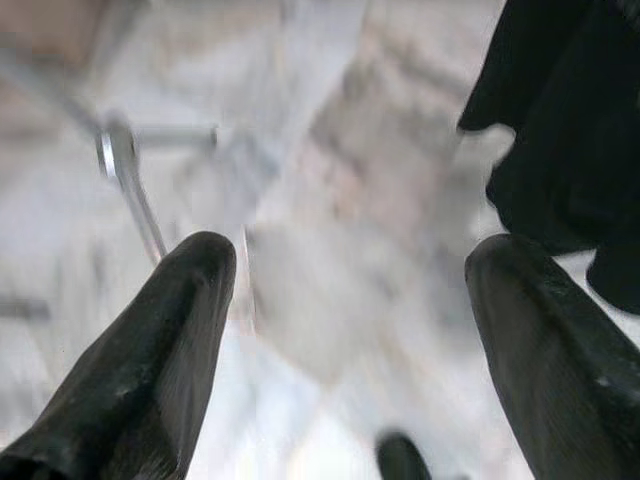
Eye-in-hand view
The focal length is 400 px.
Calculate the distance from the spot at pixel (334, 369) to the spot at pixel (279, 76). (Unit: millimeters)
648 mm
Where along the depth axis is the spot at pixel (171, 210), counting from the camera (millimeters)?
836 mm
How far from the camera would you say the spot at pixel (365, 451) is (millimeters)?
637 mm
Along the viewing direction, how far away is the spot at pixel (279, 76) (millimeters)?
920 mm
